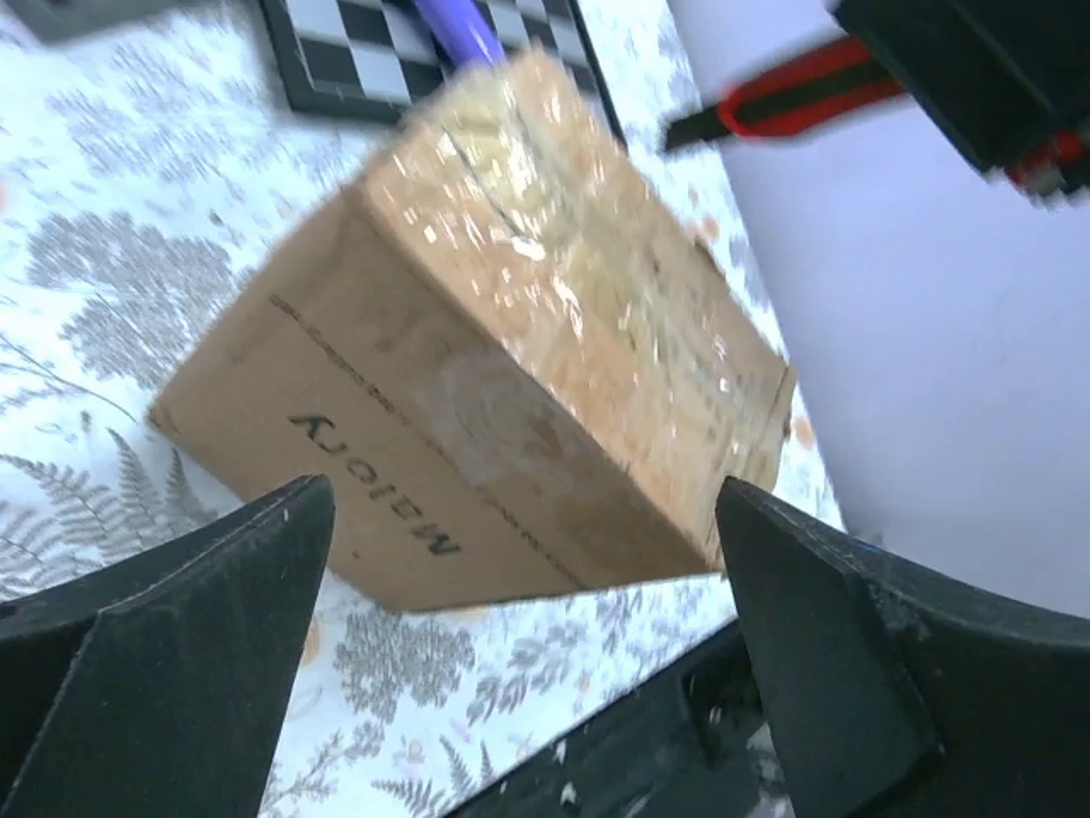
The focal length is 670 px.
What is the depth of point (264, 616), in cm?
11.3
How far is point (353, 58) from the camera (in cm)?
42.1
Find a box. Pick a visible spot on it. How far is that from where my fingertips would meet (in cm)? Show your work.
Where the fingertips would meet: at (525, 496), depth ≈ 14.9 cm
Box: at (523, 379), depth ≈ 17.9 cm
Forward = object depth - fingertip depth = 17.9 - 14.9 = 3.0 cm
Right of the fingertips ≈ -0.1 cm
Down from the fingertips ≈ -2.8 cm
Distance = √(forward² + right² + down²) = √(3.0² + (-0.1)² + (-2.8)²) = 4.1 cm
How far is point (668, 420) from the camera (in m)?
0.212
